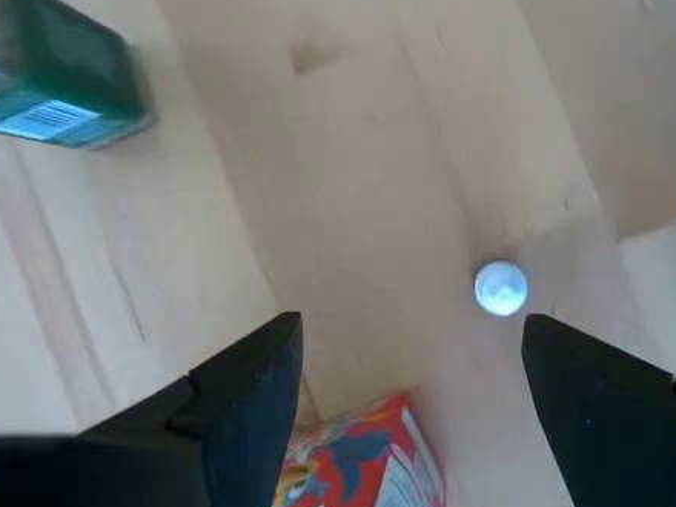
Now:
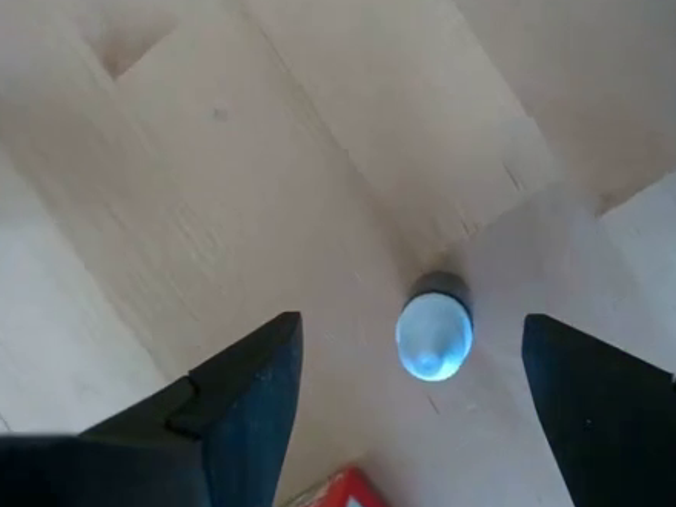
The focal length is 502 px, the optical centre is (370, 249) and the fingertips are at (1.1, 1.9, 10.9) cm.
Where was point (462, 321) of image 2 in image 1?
[523, 282]
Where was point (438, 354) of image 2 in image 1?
[506, 295]
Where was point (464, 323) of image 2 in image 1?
[524, 284]
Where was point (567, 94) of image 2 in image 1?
[614, 156]
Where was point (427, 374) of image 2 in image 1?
[495, 307]
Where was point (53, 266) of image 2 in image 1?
[211, 200]
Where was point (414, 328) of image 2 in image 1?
[489, 281]
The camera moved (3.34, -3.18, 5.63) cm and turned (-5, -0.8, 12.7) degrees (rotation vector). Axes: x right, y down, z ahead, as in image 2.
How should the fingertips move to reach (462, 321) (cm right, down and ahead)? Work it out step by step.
Same point in image 1: (523, 282)
Lens distortion: small
Without the rotation = (523, 282) rotated by (5, 0.8, -12.7) degrees = (529, 203)
Disparity in y = 203 - 321 = -118 px
Pixels from centre = 203 - 249 = -46 px
Depth = (focal length * move down - pixels from centre * move ahead) / disparity = (502 * (-3.18) - (-46) * 5.63) / (-118) = (-1596.36 - (-258.98)) / (-118) = -1337.38 / (-118) = 11.3 cm
Right of the camera = (x - centre x) * depth / focal length = (462 - 370) * 11.3 / 502 = 2.1 cm
Down from the camera = (y - centre y) * depth / focal length = (321 - 249) * 11.3 / 502 = 1.6 cm
From the fingertips = (right, down, depth) - fingertips = (2.1, 1.6, 11.3) - (1.1, 1.9, 10.9) = (1.0, -0.3, 0.4) cm
Is that point where the fingertips would close? maybe
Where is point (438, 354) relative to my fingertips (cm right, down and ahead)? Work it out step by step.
Same point in image 1: (506, 295)
Lens distortion: small
Without the rotation = (506, 295) rotated by (5, 0.8, -12.7) degrees = (515, 220)
Disparity in y = 220 - 354 = -134 px
Pixels from centre = 220 - 249 = -29 px
Depth = (focal length * move down - pixels from centre * move ahead) / disparity = (502 * (-3.18) - (-29) * 5.63) / (-134) = (-1596.36 - (-163.27)) / (-134) = -1433.09 / (-134) = 10.7 cm
Right of the camera = (x - centre x) * depth / focal length = (438 - 370) * 10.7 / 502 = 1.4 cm
Down from the camera = (y - centre y) * depth / focal length = (354 - 249) * 10.7 / 502 = 2.2 cm
From the fingertips = (right, down, depth) - fingertips = (1.4, 2.2, 10.7) - (1.1, 1.9, 10.9) = (0.3, 0.3, -0.2) cm
Is that point where the fingertips would close? yes
